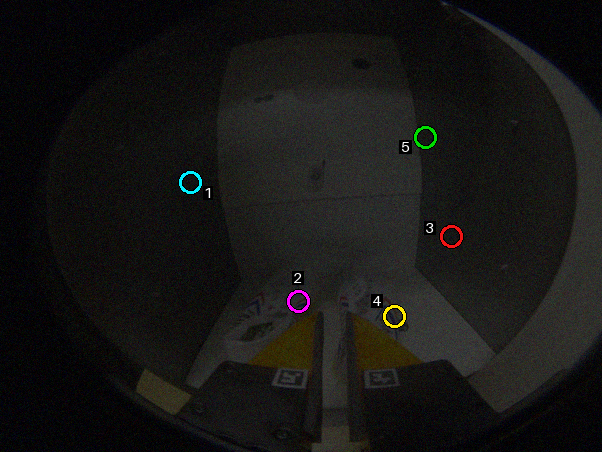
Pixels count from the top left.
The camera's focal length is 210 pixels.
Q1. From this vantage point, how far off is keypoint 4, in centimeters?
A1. 19.6 centimeters

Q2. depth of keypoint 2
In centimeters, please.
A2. 24.0 centimeters

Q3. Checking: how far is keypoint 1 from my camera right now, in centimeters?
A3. 24.9 centimeters

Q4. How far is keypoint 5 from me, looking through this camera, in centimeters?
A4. 25.8 centimeters

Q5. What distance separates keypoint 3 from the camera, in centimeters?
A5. 22.3 centimeters

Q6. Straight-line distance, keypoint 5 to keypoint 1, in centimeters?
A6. 36.0 centimeters

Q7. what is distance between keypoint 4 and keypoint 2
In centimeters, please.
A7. 11.8 centimeters

